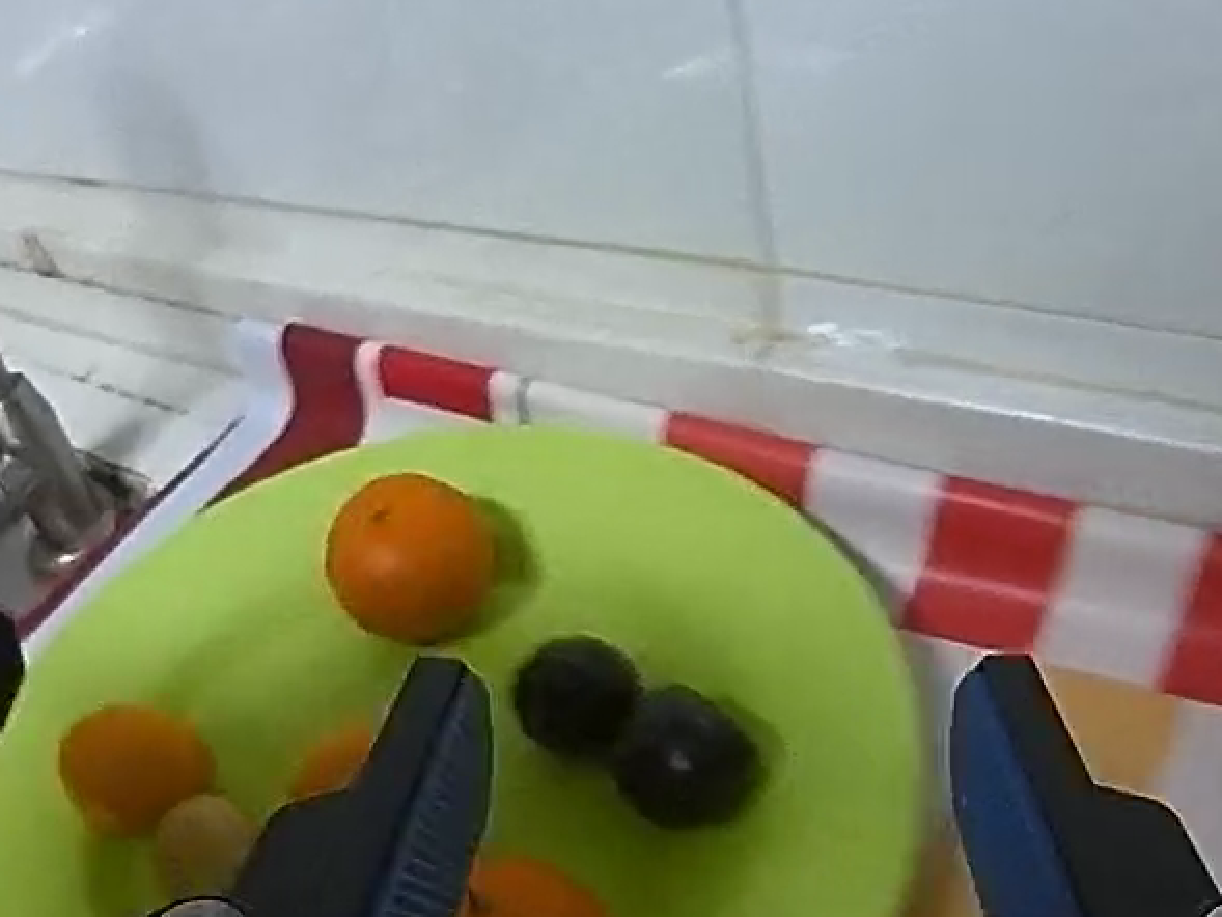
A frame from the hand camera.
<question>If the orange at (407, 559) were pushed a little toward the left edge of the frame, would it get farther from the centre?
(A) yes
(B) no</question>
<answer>A</answer>
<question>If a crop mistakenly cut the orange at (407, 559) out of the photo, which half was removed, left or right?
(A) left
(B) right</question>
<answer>A</answer>
